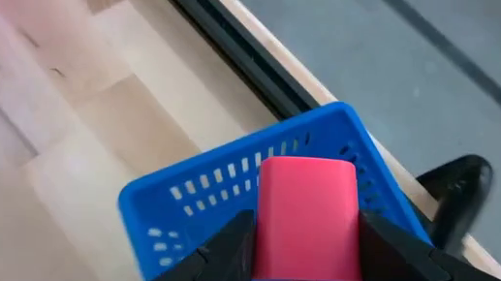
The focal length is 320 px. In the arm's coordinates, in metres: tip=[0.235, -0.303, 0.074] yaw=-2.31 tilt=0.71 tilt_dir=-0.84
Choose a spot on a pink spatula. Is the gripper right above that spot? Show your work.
Pink spatula: pixel (305, 218)
Spot straight below the gripper: (311, 229)
Gap right in the image ≈ -0.004 m
Gap up in the image ≈ 0.000 m
Image right, in the arm's axes = (cos(yaw), sin(yaw)) = (cos(-2.31), sin(-2.31)) = (-0.674, -0.739)
Image up, in the arm's axes = (-sin(yaw), cos(yaw)) = (0.739, -0.674)
Move = gap right · image right + gap up · image up = -0.004 · (-0.674, -0.739) + 0.000 · (0.739, -0.674) = (0.003, 0.003) m
Goal = tip + move = (0.235, -0.303) + (0.003, 0.003) = (0.238, -0.300) m
Distance to move = √(0.003² + 0.003²) = 0.004 m
Lined up (within 0.02 m)? 0.004 < 0.02, so yes
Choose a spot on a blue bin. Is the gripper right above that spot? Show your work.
Blue bin: pixel (214, 194)
Spot straight below the gripper: (311, 229)
Gap right in the image ≈ -0.039 m
Gap up in the image ≈ 0.025 m
Image right, in the arm's axes = (cos(yaw), sin(yaw)) = (cos(-2.31), sin(-2.31)) = (-0.674, -0.739)
Image up, in the arm's axes = (-sin(yaw), cos(yaw)) = (0.739, -0.674)
Move = gap right · image right + gap up · image up = -0.039 · (-0.674, -0.739) + 0.025 · (0.739, -0.674) = (0.045, 0.012) m
Goal = tip + move = (0.235, -0.303) + (0.045, 0.012) = (0.280, -0.291) m
Distance to move = √(0.045² + 0.012²) = 0.047 m
Lined up (within 0.02 m)? 0.047 ≥ 0.02, so no
